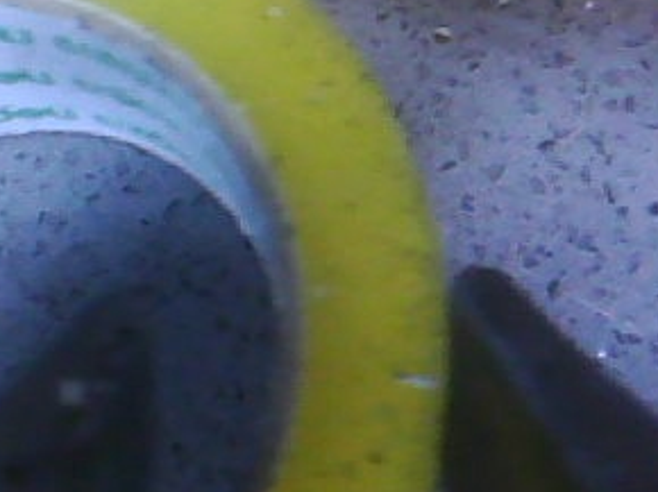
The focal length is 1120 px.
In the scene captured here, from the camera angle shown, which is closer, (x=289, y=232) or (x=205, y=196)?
(x=289, y=232)

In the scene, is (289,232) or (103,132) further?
(103,132)

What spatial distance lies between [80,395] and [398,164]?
0.142ft

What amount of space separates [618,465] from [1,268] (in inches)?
4.28

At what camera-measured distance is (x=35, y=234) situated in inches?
6.53

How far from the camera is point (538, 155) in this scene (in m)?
0.168

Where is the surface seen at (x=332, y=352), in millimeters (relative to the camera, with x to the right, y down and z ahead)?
(0, 10, 110)

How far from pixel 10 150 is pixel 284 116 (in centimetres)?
6.7

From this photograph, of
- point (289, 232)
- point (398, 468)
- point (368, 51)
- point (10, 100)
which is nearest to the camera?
point (398, 468)

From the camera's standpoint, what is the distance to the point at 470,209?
0.167m

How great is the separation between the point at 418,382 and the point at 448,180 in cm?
7.9

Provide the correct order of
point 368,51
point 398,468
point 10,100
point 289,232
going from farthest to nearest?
1. point 368,51
2. point 10,100
3. point 289,232
4. point 398,468

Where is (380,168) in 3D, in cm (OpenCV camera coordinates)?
(0.5, -0.8, 11.6)

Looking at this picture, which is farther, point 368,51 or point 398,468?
point 368,51

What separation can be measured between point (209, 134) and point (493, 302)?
0.036 m

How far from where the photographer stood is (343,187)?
0.379 ft

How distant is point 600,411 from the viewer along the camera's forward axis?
92mm

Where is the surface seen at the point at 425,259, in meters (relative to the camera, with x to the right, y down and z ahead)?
(0.010, 0.001, 0.114)

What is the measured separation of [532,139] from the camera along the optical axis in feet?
0.554

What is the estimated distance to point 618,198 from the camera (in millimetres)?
168

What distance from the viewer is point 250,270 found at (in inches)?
6.48

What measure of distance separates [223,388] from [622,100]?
0.338 feet

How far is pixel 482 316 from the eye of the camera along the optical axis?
0.357 feet
